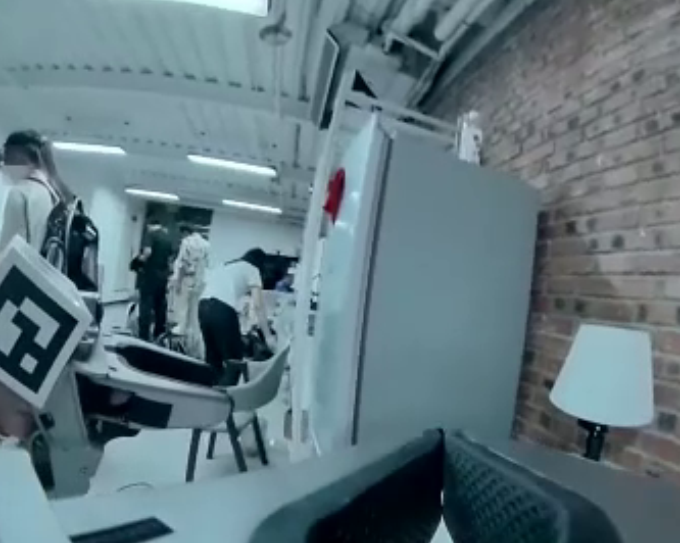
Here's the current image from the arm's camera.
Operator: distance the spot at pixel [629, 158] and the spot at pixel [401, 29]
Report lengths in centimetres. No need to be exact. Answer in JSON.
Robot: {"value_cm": 145}
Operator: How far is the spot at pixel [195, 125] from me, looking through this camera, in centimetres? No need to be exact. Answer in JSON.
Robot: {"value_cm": 385}
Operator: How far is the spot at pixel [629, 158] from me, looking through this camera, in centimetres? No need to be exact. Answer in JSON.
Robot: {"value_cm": 51}
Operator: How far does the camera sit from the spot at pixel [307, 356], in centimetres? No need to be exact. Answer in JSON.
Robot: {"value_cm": 118}
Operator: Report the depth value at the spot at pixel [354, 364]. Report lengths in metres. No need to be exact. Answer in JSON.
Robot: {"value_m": 0.67}
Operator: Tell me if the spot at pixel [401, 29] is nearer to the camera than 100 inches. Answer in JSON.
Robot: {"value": true}
